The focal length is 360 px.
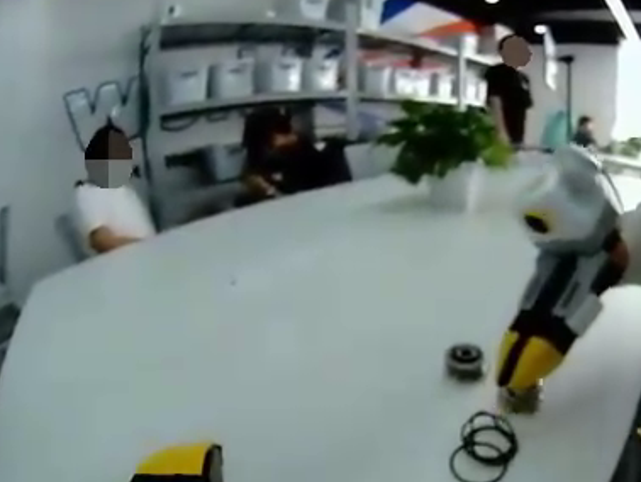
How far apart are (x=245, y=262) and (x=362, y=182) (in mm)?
847

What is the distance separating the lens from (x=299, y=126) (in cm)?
289.7

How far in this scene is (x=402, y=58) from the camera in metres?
3.29

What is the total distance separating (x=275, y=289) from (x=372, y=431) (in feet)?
1.08

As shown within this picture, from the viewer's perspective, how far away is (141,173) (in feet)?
7.81

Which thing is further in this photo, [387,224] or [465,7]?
[465,7]

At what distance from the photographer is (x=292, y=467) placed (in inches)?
9.54

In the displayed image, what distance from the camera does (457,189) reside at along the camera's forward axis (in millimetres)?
915

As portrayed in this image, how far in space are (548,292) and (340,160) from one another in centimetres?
162.5

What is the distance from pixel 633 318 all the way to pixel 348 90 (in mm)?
2474

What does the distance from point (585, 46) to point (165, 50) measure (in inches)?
204.34

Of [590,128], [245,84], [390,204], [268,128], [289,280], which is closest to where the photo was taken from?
[289,280]

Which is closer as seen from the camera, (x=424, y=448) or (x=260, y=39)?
(x=424, y=448)

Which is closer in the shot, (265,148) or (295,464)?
(295,464)

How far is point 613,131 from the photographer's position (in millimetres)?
3558

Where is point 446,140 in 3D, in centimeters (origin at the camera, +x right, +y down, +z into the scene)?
(30.6, -26.1, 84.5)

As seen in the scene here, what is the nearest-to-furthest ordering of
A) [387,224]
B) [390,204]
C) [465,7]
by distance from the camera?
[387,224], [390,204], [465,7]

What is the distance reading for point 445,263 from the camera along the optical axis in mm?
574

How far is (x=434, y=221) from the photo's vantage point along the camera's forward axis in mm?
818

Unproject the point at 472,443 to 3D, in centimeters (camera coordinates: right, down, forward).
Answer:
(11.0, 15.7, 22.8)

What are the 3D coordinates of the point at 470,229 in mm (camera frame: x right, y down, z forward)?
(320, -27, 727)

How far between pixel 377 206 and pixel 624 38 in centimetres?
511.9

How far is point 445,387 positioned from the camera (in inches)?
11.80
